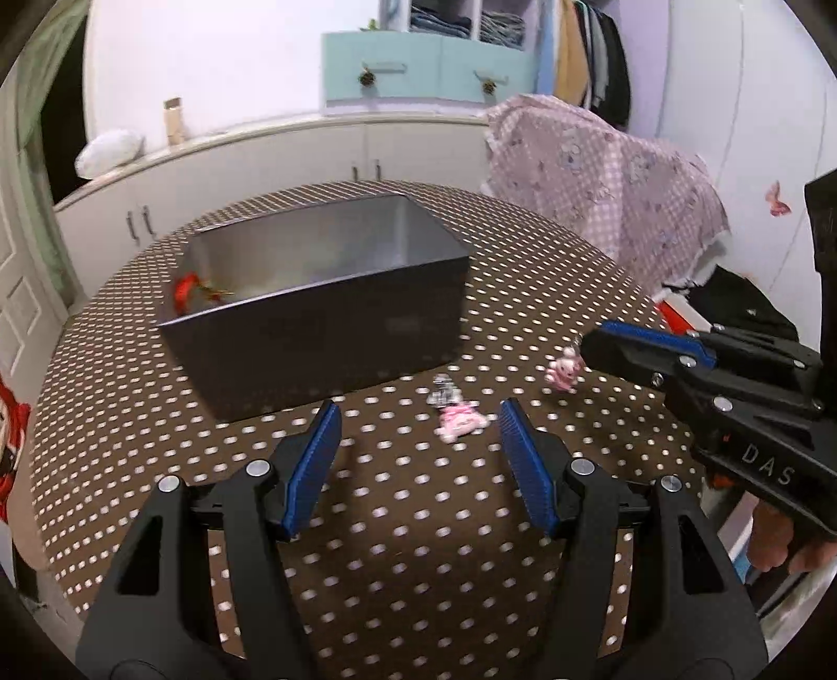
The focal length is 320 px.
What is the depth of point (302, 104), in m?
1.01
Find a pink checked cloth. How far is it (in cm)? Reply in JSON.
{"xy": [646, 204], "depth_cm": 67.3}
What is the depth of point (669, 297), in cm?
85.6
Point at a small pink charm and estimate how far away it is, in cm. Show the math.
Location: (460, 419)
Opposite edges: (434, 431), (477, 411)
Size in the image = √((477 - 434)² + (431 - 411)²) = 47 px
Real size ≈ 2.2 cm
Distance from the camera = focal length · real size / size in the image = 320 · 2.2 / 47 = 15.0 cm
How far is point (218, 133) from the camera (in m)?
0.80
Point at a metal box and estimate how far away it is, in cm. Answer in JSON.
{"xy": [347, 296], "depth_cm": 12.3}
